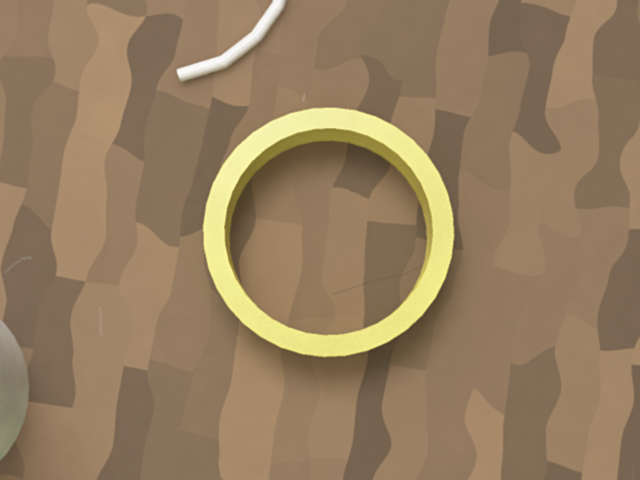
**Question:** Does the gap between the lens and the spot at pixel <23, 115> exceed 30 centimetres?
**Answer:** yes

**Question:** Estimate the camera's range to the spot at pixel <283, 320>. In centimeters, please.
**Answer:** about 43.7 centimetres

**Question:** Depth reading at the spot at pixel <427, 230> in centimeters?
**Answer:** about 43.7 centimetres

**Question:** Give the depth of the spot at pixel <393, 300> relative to the camera. In centimeters, please.
**Answer:** about 43.8 centimetres

